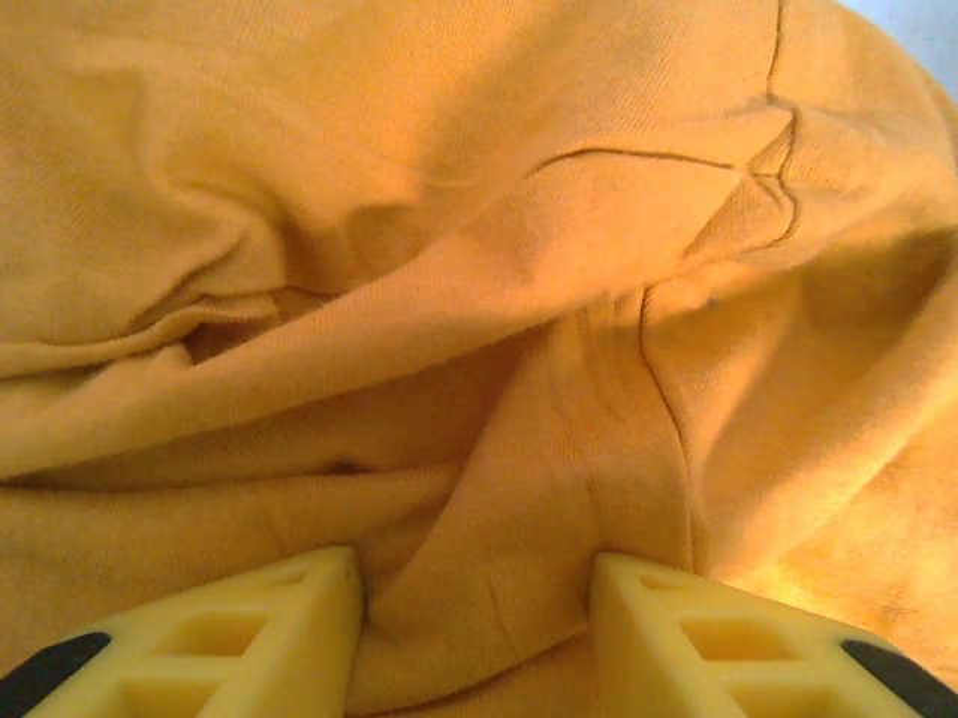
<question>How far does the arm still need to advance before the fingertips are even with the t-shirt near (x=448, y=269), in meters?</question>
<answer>It's 0.010m.</answer>
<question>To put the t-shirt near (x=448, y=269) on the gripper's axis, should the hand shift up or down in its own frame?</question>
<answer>The gripper should go up.</answer>
